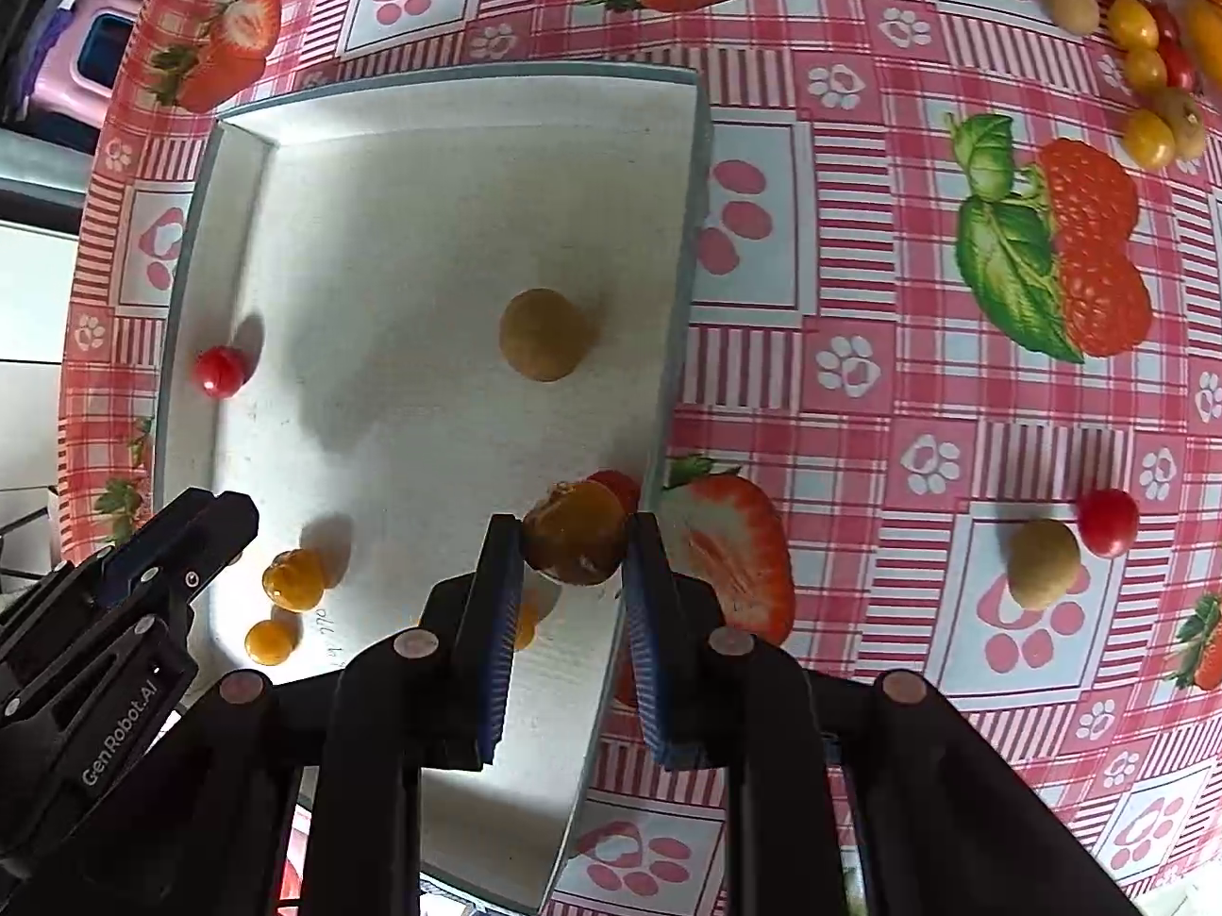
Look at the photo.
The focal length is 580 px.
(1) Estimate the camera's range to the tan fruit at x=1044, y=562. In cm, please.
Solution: 11.9 cm
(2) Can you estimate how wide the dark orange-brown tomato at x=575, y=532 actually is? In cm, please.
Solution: 2.1 cm
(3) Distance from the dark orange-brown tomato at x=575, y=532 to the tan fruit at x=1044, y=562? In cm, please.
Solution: 13.6 cm
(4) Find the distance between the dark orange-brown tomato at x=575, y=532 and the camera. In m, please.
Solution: 0.112 m
